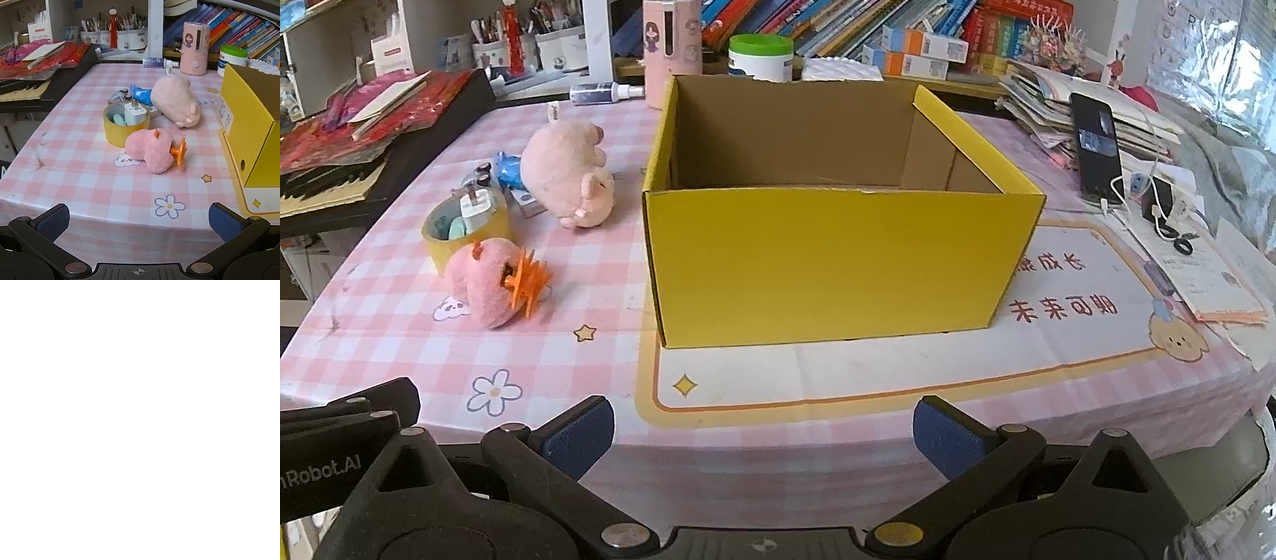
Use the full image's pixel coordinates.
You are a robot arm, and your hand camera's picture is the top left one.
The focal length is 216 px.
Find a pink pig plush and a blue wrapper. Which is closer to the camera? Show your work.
Pink pig plush: at (176, 101), depth: about 37.6 cm
Blue wrapper: at (142, 94), depth: about 43.2 cm
Depths: 37.6 < 43.2
Answer: pink pig plush
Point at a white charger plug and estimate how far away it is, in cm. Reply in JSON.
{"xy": [135, 113], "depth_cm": 35.6}
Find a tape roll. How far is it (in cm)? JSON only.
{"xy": [122, 129], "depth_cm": 34.5}
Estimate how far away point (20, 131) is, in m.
1.079
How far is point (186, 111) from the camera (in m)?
0.377
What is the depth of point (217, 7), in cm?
61.3
